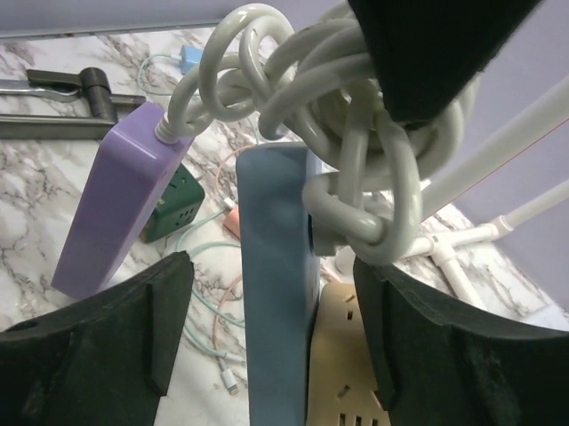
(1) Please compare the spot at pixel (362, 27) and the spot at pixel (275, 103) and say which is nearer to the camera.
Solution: Comparing how far the spot at pixel (362, 27) and the spot at pixel (275, 103) are from the camera, the nearer is the spot at pixel (362, 27).
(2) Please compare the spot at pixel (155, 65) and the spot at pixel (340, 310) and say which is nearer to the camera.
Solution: Comparing how far the spot at pixel (155, 65) and the spot at pixel (340, 310) are from the camera, the nearer is the spot at pixel (340, 310).
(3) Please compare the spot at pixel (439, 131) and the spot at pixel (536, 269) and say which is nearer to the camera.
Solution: Comparing how far the spot at pixel (439, 131) and the spot at pixel (536, 269) are from the camera, the nearer is the spot at pixel (439, 131).
